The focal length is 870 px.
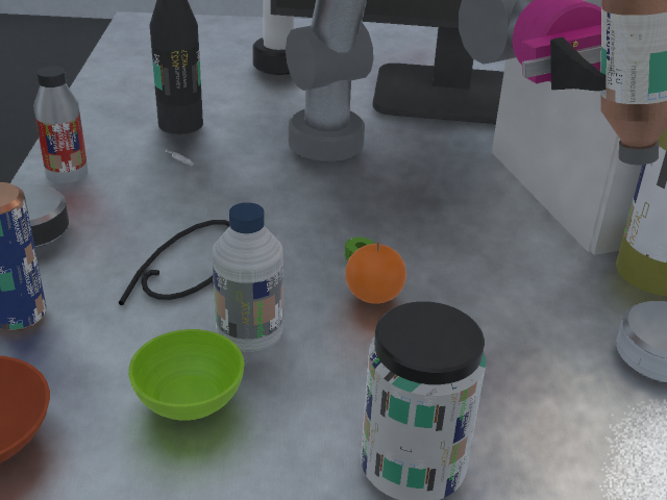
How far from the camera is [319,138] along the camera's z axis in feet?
3.530

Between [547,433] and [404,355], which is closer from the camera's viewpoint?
[404,355]

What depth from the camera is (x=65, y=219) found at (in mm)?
935

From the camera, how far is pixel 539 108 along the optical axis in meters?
1.003

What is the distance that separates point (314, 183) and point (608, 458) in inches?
19.42

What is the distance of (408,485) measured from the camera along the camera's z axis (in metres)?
0.643

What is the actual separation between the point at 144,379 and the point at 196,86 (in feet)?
1.655

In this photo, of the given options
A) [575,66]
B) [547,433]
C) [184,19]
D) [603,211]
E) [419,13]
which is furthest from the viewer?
[419,13]

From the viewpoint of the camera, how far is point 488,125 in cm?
119.8

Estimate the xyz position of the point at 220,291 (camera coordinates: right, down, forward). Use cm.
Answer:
(-10.0, 3.6, 76.7)

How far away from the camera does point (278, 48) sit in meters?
1.305

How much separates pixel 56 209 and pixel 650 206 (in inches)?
23.98

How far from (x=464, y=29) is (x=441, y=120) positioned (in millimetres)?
351

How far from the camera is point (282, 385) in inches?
29.89

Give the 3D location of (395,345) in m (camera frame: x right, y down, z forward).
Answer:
(0.043, 0.066, 0.600)

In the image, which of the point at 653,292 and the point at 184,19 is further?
the point at 184,19

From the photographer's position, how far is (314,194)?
103.0 cm
